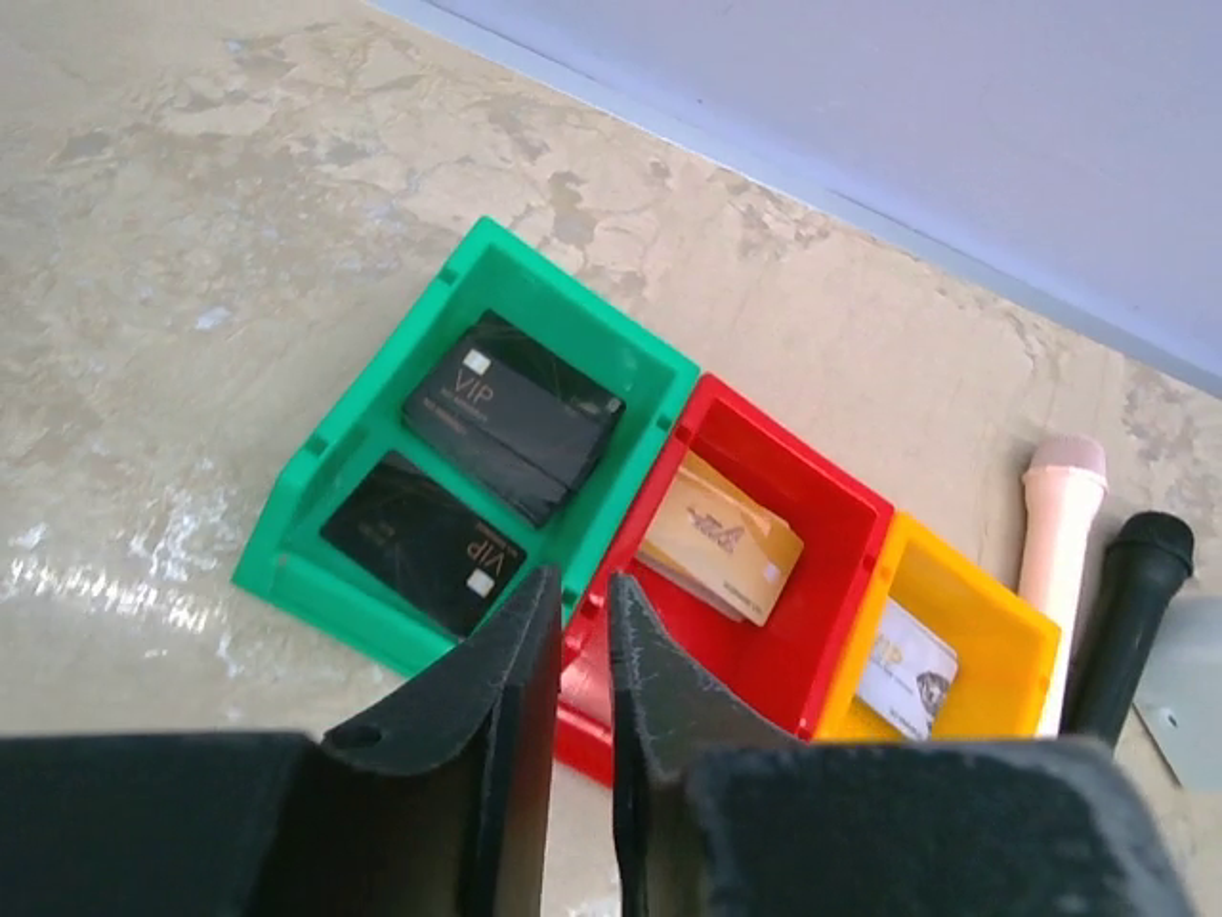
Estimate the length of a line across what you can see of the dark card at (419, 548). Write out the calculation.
Real size ≈ 5.0 cm
Endpoints: (392, 585), (456, 499)
Size in pixels = √((456 - 392)² + (585 - 499)²) = 107 px
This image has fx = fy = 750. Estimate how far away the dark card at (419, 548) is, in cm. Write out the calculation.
Distance from the camera = focal length × real size / size in pixels = 750 × 5.0 / 107 = 35.0 cm
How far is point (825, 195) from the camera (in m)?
0.510
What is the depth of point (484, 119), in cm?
42.2
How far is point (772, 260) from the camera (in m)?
0.475
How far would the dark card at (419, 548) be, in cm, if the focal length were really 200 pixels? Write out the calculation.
Distance from the camera = focal length × real size / size in pixels = 200 × 5.0 / 107 = 9.3 cm
